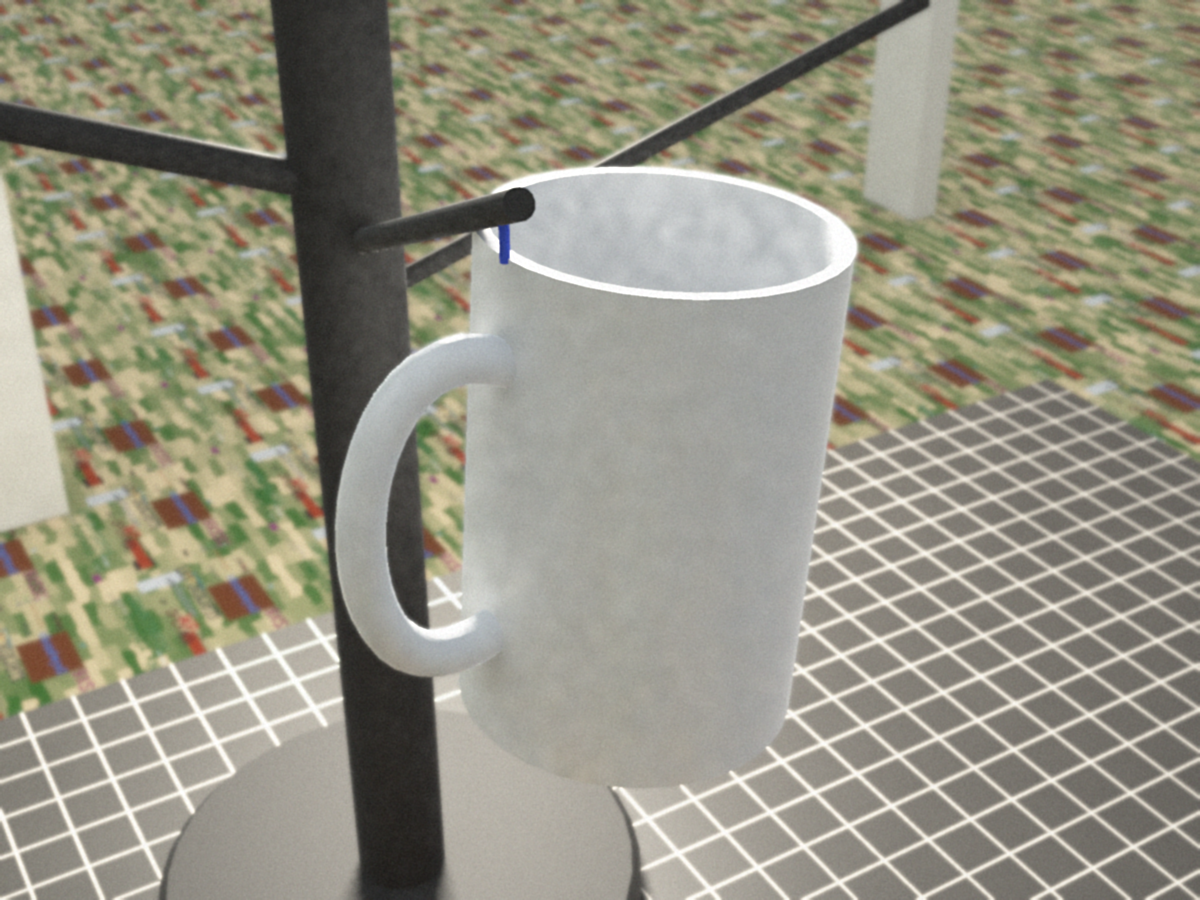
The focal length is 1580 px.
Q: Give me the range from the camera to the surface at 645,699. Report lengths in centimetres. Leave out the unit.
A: 33.5
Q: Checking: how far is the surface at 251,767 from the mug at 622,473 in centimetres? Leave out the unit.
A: 29.8
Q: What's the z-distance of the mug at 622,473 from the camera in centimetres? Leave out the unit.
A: 31.0
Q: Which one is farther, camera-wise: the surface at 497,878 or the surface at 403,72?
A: surface at 403,72
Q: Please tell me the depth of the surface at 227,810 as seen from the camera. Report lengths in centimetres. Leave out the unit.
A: 53.8
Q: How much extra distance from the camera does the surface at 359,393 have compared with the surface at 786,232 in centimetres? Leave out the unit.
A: 6.4
